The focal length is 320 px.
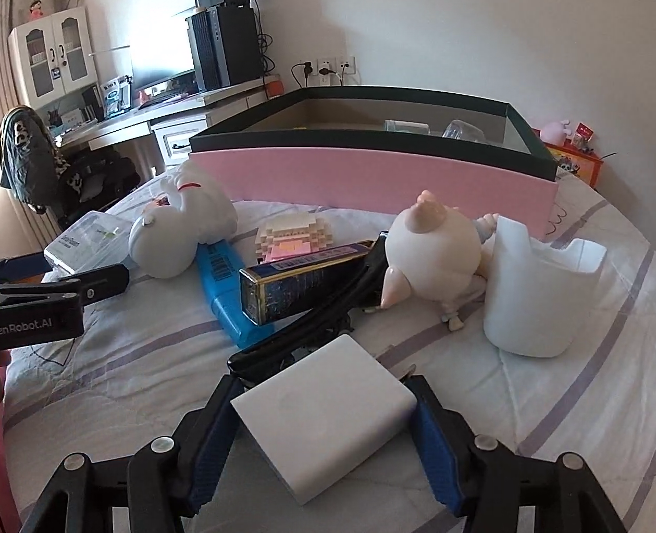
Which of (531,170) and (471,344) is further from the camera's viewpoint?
(531,170)

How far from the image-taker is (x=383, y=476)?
89 mm

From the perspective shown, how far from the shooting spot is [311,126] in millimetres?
414

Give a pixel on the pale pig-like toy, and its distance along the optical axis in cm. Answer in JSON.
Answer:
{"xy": [432, 247], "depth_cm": 11.4}

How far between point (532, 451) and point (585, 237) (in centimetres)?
18.4

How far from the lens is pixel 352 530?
75 millimetres

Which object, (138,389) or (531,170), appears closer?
(138,389)

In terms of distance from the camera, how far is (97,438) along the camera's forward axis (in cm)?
9.8

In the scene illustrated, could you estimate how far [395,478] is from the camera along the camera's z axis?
0.288 feet

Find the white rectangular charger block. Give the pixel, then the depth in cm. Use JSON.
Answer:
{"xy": [328, 416], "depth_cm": 8.9}

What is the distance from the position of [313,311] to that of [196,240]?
93 millimetres

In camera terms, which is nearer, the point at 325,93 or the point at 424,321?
the point at 424,321

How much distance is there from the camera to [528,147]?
8.76 inches

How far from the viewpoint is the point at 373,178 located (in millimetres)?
211

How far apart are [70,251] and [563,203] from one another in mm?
394

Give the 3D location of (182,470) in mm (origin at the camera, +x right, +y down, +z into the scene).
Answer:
(-36, 49, 61)

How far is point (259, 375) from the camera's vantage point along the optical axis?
116 millimetres

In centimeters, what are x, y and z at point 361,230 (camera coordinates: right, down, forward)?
(2.2, -2.4, 20.8)

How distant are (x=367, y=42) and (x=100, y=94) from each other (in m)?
1.919
